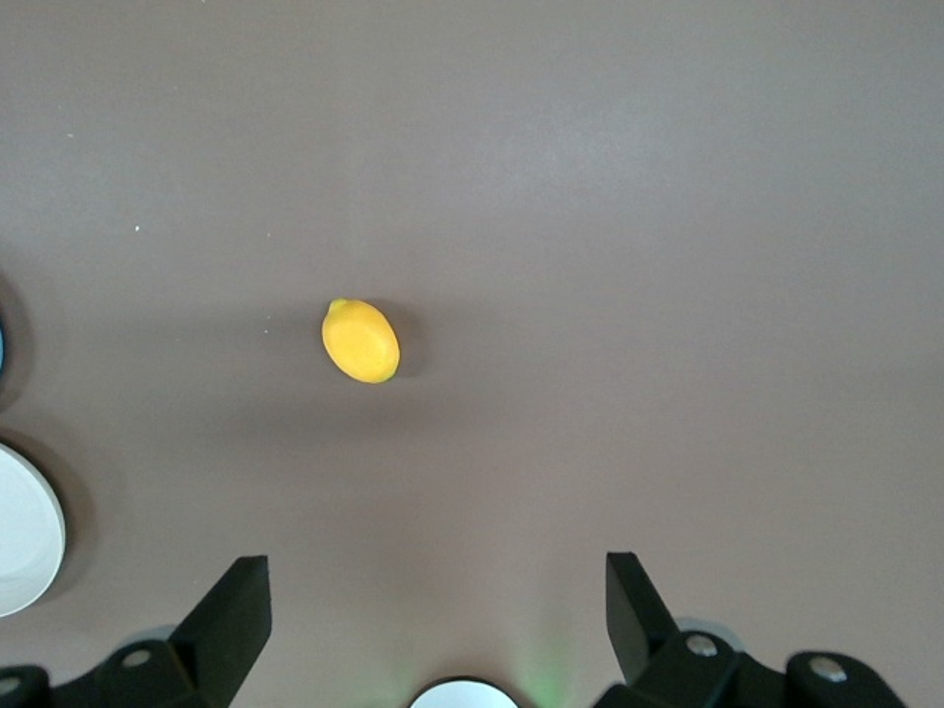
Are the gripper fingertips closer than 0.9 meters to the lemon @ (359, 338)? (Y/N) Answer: Y.
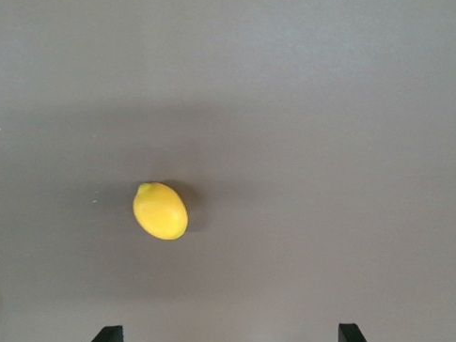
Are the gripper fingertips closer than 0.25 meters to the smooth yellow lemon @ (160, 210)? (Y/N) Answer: N.
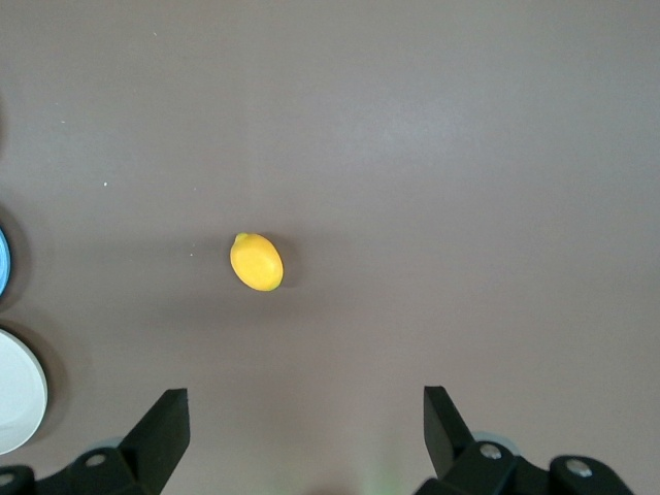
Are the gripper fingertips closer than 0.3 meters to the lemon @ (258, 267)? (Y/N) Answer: N.
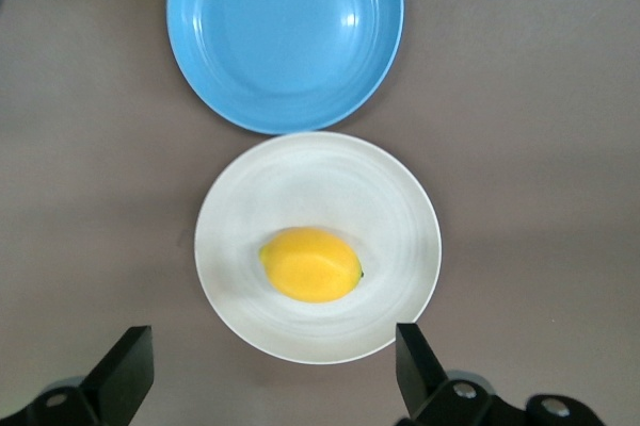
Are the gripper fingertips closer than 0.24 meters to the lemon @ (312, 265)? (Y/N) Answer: Y.
